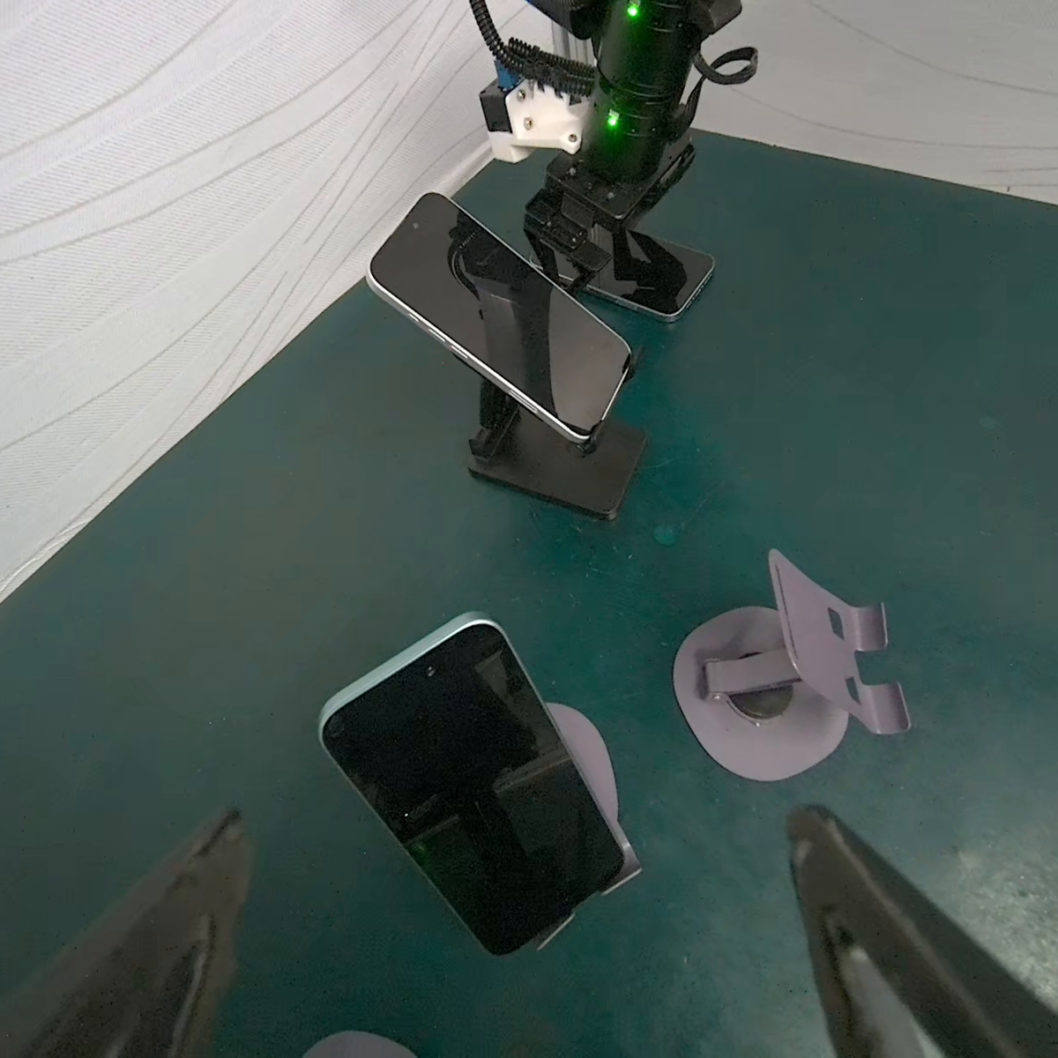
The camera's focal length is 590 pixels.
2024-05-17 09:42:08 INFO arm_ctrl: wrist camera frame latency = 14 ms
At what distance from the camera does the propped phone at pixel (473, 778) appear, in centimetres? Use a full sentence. Looking through the camera, the propped phone at pixel (473, 778) is about 22.1 centimetres away.
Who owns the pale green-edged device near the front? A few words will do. Can't tell from the photo.
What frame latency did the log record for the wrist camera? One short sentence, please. The log recorded a frame latency of 14 ms.
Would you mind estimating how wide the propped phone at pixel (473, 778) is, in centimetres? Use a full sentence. A gripper closing on the propped phone at pixel (473, 778) needs an opening of about 7.0 centimetres.
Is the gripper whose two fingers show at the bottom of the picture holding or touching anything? No, its fingers are open and nothing is between them or touching them.
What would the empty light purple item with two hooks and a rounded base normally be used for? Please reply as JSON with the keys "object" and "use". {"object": "phone stand", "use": "holding a phone upright at an angle for viewing"}
